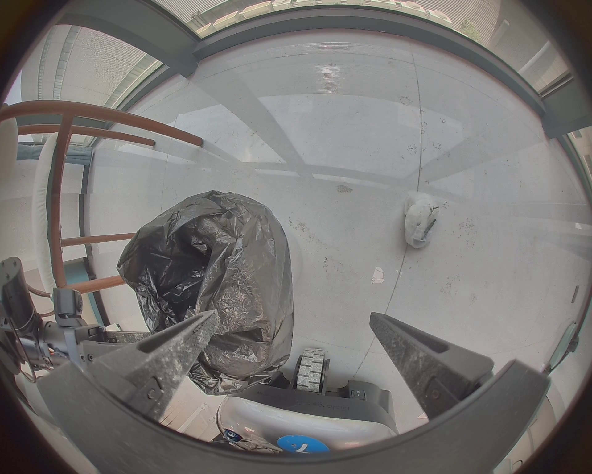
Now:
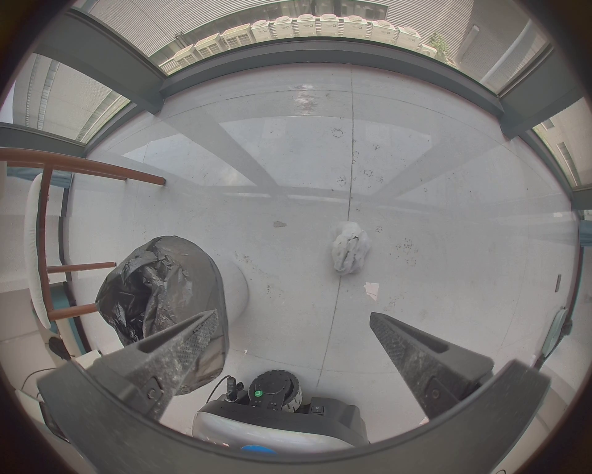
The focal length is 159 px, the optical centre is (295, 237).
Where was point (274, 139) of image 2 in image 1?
[337, 99]
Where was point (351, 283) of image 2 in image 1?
[415, 259]
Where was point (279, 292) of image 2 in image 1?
[337, 266]
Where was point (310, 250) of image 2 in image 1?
[376, 220]
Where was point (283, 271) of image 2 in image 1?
[345, 242]
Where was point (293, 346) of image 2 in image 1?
[343, 326]
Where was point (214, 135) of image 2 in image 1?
[264, 93]
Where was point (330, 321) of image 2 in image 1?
[387, 299]
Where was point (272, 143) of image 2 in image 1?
[335, 102]
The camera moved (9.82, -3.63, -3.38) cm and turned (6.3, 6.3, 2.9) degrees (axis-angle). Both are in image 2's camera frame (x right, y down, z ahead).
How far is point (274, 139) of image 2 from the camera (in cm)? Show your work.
In image 1: (337, 99)
Lens distortion: too large to triangulate
Depth ≈ 35.5 cm
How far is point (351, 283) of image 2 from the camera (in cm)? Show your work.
In image 1: (415, 259)
Lens distortion: too large to triangulate
Depth ≈ 34.9 cm
